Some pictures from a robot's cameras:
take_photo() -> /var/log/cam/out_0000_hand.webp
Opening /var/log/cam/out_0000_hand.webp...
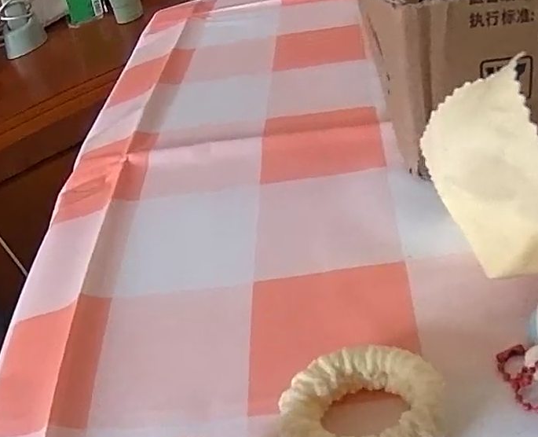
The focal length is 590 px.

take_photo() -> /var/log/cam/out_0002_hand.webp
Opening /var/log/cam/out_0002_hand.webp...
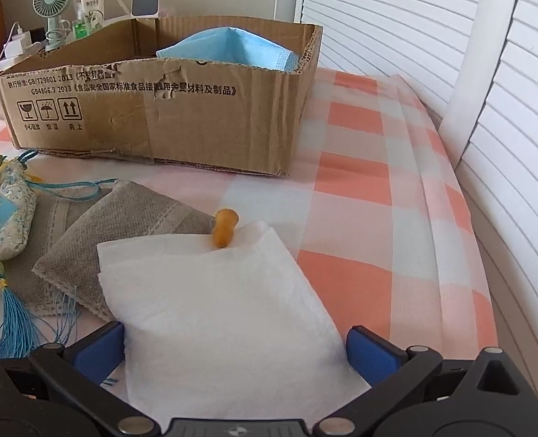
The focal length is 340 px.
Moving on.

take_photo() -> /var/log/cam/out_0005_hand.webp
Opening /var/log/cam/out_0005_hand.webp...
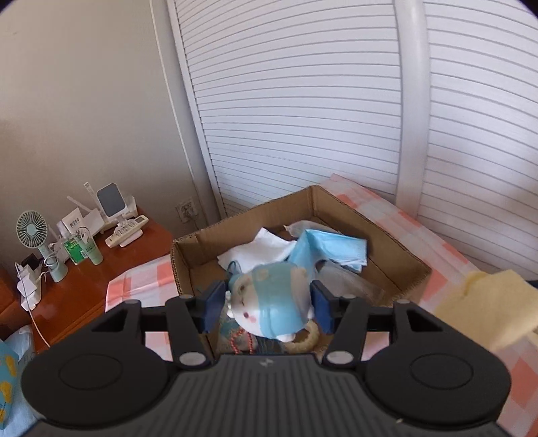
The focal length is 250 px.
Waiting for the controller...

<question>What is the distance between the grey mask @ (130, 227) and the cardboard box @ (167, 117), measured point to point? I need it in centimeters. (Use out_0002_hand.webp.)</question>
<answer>approximately 8.5 cm</answer>
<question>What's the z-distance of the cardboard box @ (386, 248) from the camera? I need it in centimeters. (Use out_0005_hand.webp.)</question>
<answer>approximately 29.1 cm</answer>
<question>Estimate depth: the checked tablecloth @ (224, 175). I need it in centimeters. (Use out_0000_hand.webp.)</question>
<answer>approximately 26.6 cm</answer>
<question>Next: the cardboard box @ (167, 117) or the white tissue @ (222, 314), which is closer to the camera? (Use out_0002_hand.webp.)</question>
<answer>the white tissue</answer>
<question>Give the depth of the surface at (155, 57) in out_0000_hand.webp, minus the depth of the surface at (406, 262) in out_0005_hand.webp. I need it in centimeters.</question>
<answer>13.9 cm</answer>
